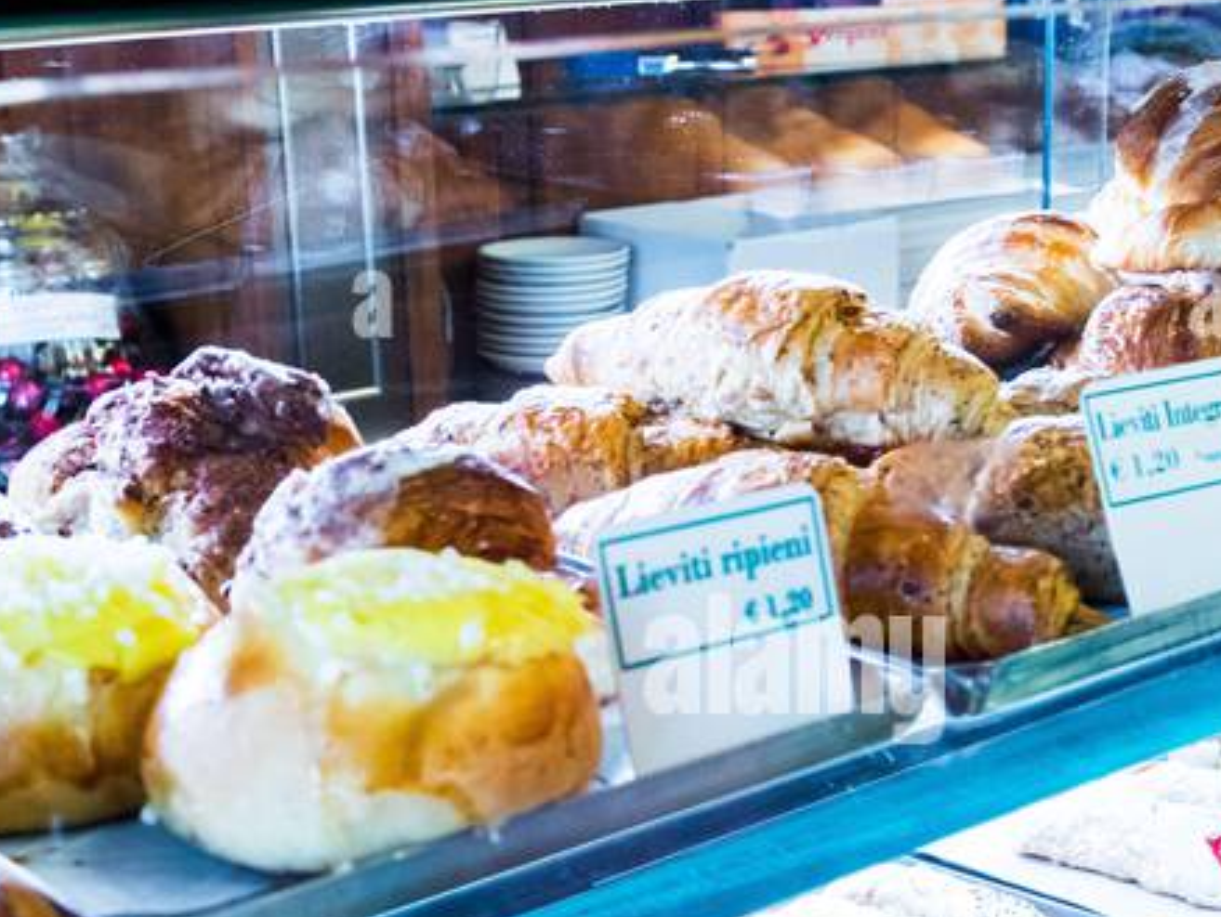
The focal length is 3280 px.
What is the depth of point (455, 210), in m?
0.976
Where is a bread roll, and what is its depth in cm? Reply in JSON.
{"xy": [374, 709], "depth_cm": 65.0}
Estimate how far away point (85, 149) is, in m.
0.944
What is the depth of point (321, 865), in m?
0.644
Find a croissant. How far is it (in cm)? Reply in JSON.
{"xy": [784, 366], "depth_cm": 89.7}
